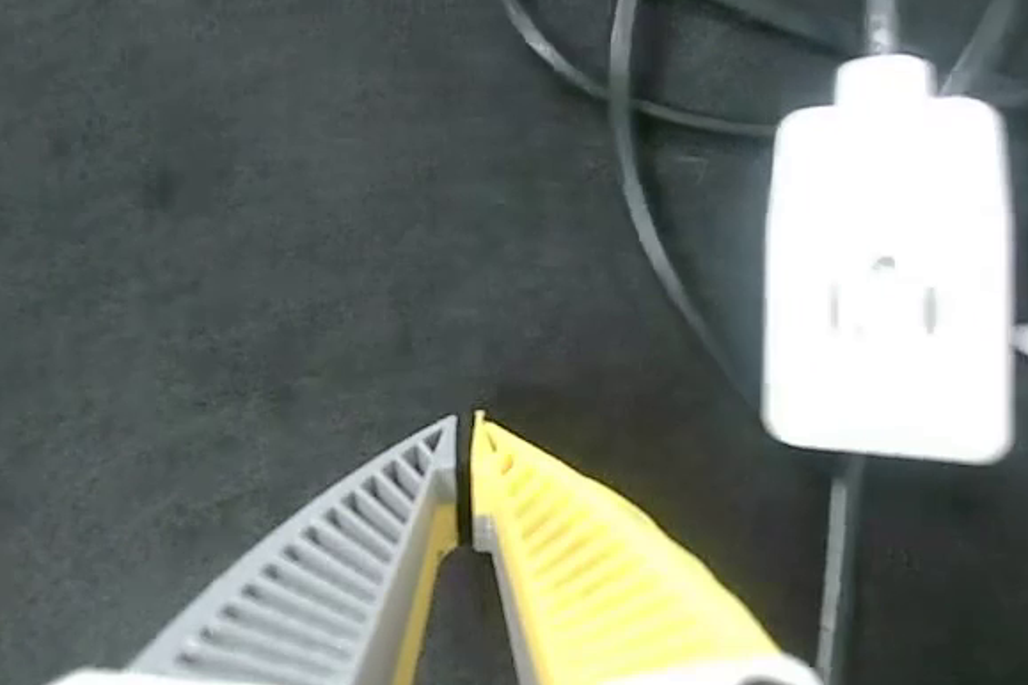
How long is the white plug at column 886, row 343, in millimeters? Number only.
60
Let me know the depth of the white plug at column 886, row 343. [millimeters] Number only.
113
